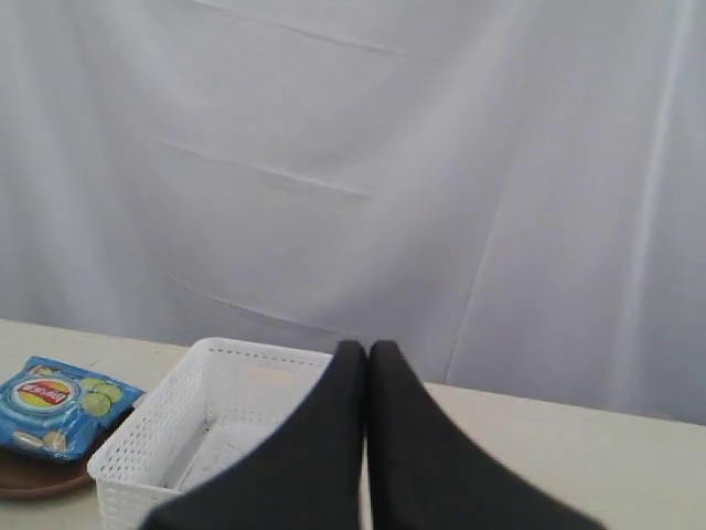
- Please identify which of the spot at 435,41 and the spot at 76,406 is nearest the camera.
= spot at 76,406
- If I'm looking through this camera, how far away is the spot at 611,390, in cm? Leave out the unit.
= 98.2
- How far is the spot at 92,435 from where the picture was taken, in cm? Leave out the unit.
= 49.5
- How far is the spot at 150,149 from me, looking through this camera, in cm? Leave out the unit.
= 90.8
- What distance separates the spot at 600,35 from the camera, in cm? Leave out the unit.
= 80.0
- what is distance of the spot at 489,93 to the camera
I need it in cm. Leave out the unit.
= 84.6
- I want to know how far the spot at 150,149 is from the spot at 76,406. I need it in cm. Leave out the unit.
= 51.4
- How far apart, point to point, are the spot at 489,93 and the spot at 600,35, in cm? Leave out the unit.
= 17.1
